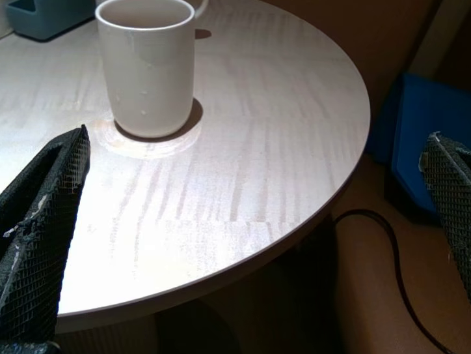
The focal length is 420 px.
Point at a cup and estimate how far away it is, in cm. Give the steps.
Location: (147, 65)
Edges: (103, 66), (194, 66)
Apparent size = 194 - 103 = 91 px
Actual size ~ 6.9 cm
Distance from the camera = focal length * actual size / apparent size = 420 * 6.9 / 91 = 31.8 cm
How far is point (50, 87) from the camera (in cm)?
40.7
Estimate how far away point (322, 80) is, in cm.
43.7
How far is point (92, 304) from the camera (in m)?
0.234
